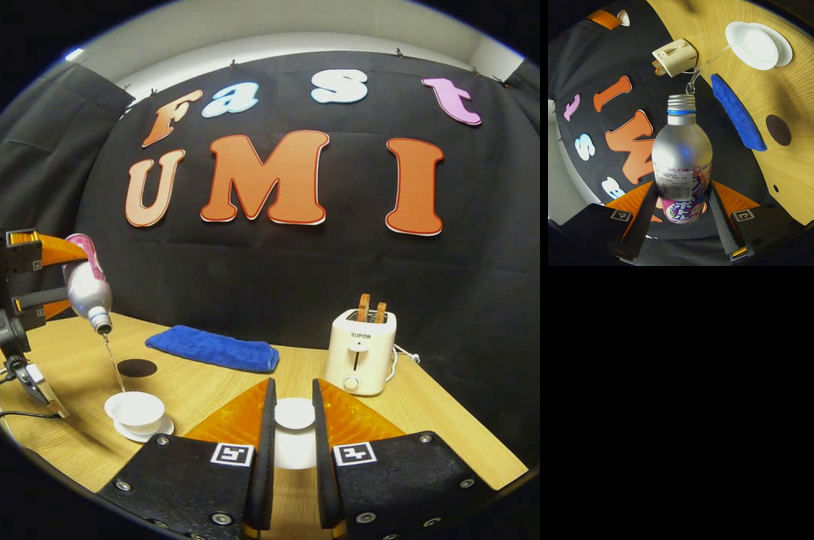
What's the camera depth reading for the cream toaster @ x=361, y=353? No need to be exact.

14in.

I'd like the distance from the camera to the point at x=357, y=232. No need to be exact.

22in.

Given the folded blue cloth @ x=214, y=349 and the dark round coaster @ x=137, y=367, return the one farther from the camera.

The folded blue cloth.

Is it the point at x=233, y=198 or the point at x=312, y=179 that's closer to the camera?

The point at x=312, y=179.

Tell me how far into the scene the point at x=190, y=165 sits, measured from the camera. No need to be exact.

29in.

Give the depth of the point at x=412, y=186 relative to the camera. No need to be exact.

19in.

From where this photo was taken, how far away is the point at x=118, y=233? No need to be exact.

33in.

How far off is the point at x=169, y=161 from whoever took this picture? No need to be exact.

30in.

